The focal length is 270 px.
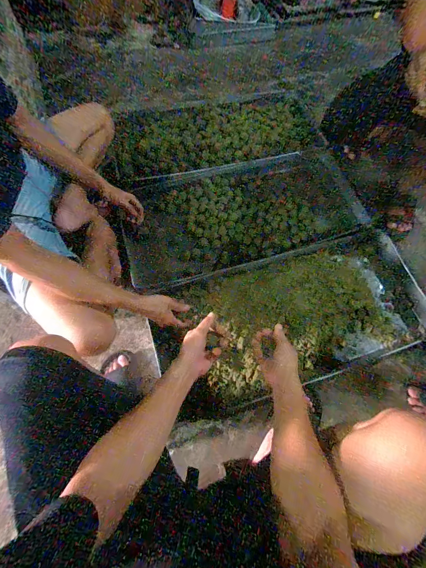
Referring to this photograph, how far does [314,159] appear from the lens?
3.308ft

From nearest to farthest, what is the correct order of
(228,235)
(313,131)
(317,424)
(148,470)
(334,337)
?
1. (148,470)
2. (317,424)
3. (334,337)
4. (228,235)
5. (313,131)

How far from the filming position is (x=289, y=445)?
0.413 meters

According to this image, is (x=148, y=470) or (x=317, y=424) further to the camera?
(x=317, y=424)

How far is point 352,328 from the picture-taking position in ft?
2.694

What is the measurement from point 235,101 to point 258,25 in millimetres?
420

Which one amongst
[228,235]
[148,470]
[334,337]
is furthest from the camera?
[228,235]

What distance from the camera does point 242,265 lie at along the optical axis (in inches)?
33.95

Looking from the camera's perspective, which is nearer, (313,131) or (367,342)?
(367,342)

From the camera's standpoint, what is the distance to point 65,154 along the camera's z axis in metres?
0.771

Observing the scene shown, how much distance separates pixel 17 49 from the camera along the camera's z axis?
608mm

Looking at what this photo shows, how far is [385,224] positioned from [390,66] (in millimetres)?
485

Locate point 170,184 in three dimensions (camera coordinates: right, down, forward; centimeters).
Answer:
(-15.1, -35.1, 95.9)

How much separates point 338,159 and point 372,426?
3.010ft

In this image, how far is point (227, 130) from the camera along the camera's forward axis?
106.1 cm

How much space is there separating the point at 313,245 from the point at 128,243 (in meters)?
0.590

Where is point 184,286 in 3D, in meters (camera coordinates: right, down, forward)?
(-0.087, 0.006, 0.830)

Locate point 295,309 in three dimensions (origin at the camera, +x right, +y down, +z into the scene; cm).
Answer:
(24.5, 7.6, 81.0)

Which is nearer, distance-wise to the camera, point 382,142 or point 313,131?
point 382,142

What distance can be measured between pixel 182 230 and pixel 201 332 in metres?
0.468

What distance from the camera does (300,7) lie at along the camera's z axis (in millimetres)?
1141

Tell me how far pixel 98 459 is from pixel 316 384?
0.567m

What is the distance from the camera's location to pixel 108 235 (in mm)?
827
